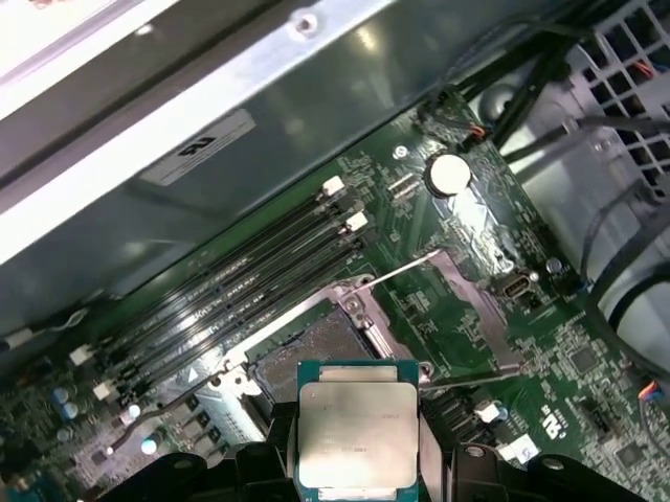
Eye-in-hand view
the depth at the motherboard @ (462, 313)? Reply in plain English. Answer: Its depth is about 8.6 inches.
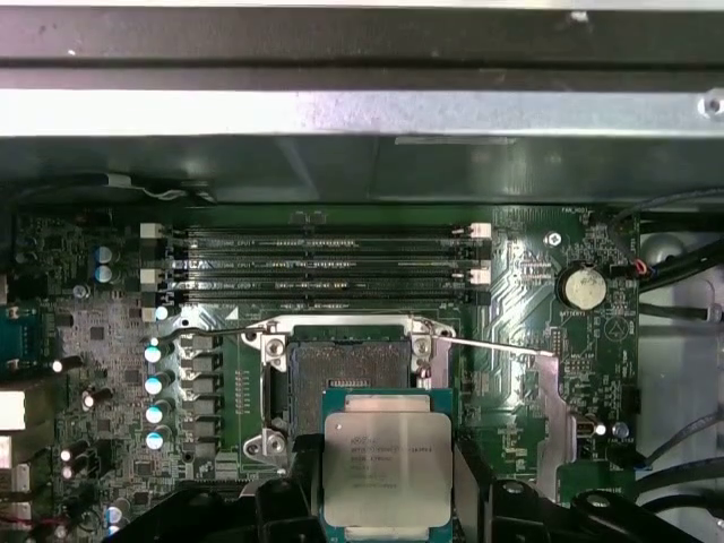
the depth at the point at (111, 251)? Reply in plain English. Answer: Its depth is about 8.2 inches.
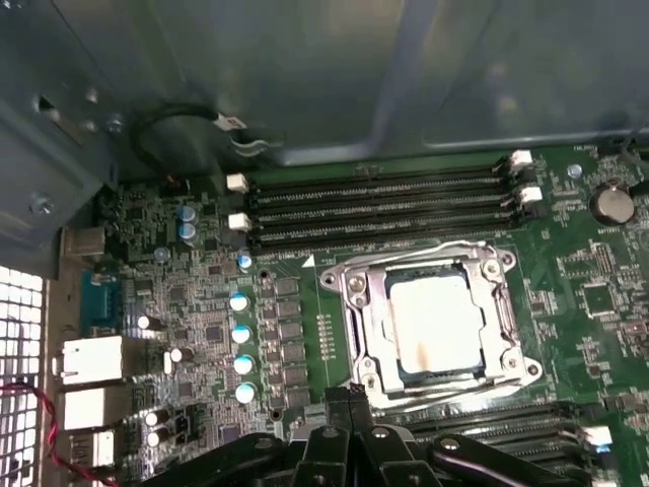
the depth at the cpu @ (436, 323)? Reply in plain English. Answer: Its depth is about 7.5 inches.
